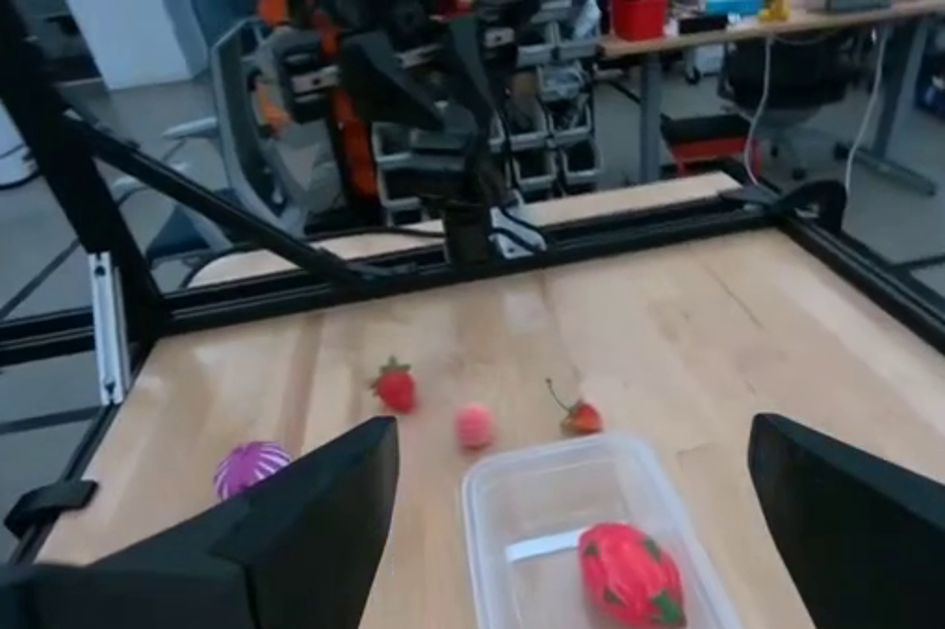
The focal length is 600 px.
Input: The red toy fruit @ [630, 568]: how wide?
Output: ~5.1 cm.
Input: What depth does the camera see the smooth red toy strawberry @ [394, 386] at?
Output: ~50.3 cm.
Input: How far away does the red toy fruit @ [630, 568] sit from the point where this was shot?
Output: ~31.7 cm.
